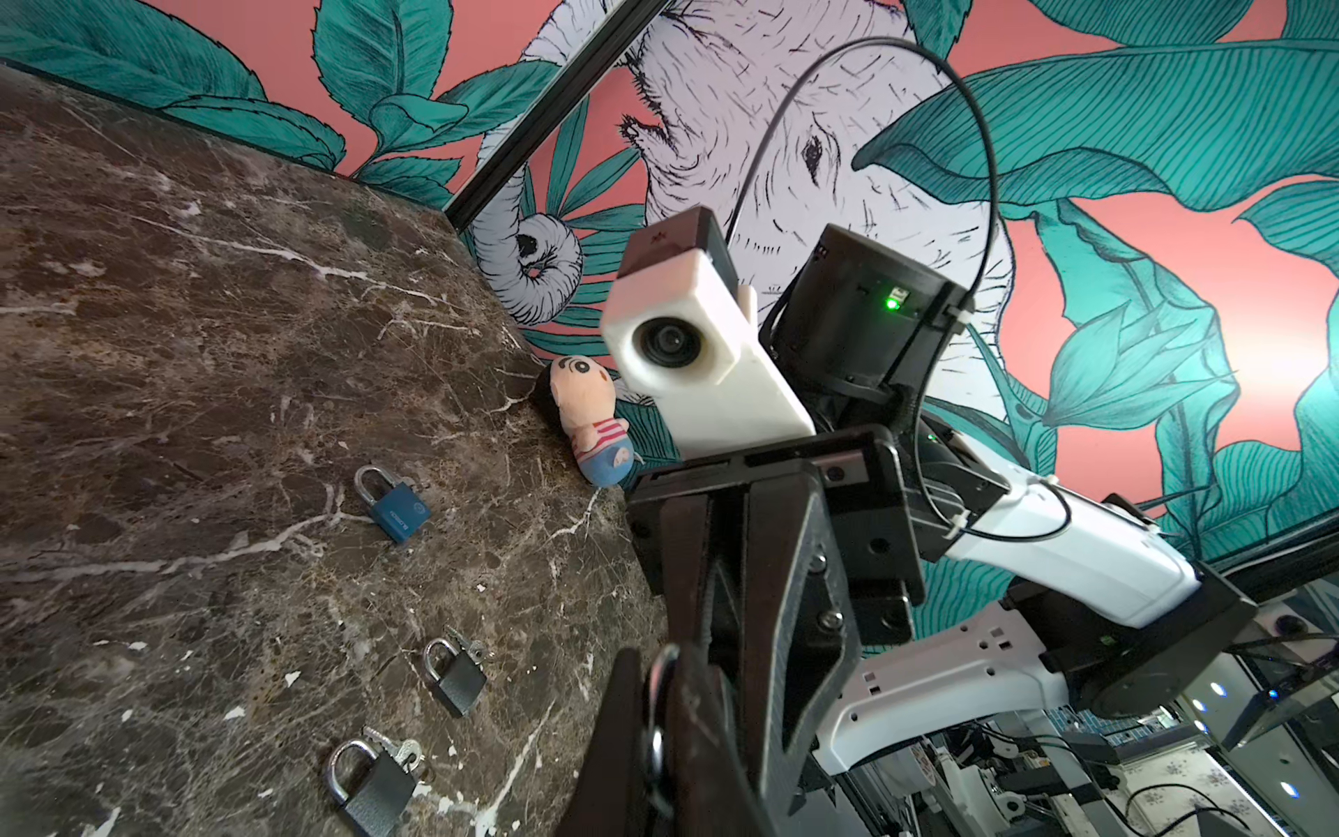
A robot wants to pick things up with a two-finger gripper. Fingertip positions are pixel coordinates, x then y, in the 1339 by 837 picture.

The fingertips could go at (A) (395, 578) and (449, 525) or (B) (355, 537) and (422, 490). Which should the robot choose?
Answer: B

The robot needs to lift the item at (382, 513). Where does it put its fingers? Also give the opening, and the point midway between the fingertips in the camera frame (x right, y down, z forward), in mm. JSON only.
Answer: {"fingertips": [[354, 534], [418, 487]], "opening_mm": 72, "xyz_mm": [-213, 79, 376]}

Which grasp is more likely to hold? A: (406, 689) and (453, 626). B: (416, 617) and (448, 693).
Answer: A

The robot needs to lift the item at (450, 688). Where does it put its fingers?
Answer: [[424, 709], [470, 640]]

